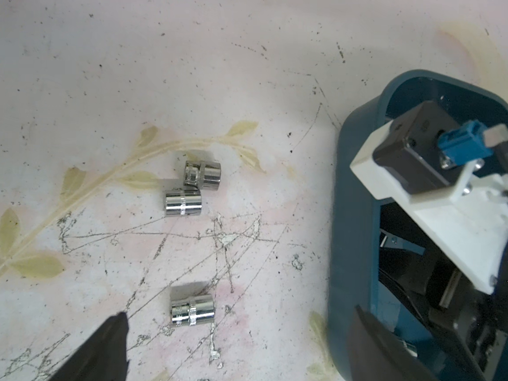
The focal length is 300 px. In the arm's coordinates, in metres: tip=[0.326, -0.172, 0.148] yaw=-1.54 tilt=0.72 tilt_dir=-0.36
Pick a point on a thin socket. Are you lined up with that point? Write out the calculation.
Thin socket: pixel (203, 173)
Spot straight below the gripper: (182, 271)
Offset right in the image: about 0.010 m
Offset up in the image: about 0.066 m
Image right, in the arm's axes = (cos(yaw), sin(yaw)) = (cos(-1.54), sin(-1.54)) = (0.031, -1.000)
Image up, in the arm's axes = (-sin(yaw), cos(yaw)) = (1.000, 0.031)
Move = offset right * image right + offset up * image up = 0.010 * (0.031, -1.000) + 0.066 * (1.000, 0.031) = (0.066, -0.008) m
Goal = tip + move = (0.326, -0.172) + (0.066, -0.008) = (0.392, -0.180) m
Distance to move = sqrt(0.066^2 + (-0.008)^2) = 0.066 m
Lined up (within 0.02 m)? 0.066 >= 0.02, so no
